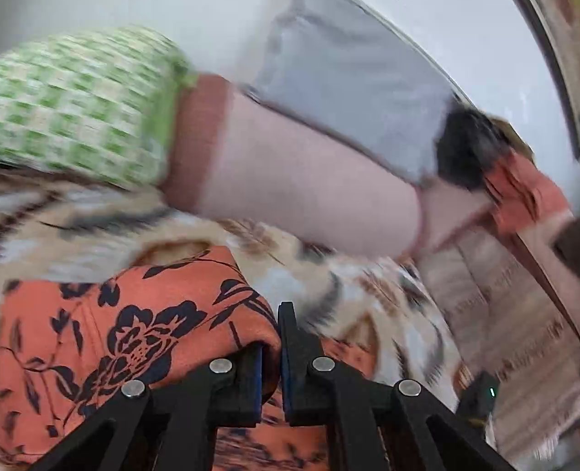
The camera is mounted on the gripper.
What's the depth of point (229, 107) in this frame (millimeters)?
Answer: About 522 mm
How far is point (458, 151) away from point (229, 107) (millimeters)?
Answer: About 785 mm
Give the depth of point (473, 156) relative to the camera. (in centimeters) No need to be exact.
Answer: About 82 cm
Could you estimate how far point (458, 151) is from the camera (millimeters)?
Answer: About 828 mm
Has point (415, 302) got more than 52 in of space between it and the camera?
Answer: Nope
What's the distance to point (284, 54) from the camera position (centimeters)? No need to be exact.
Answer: About 55 cm
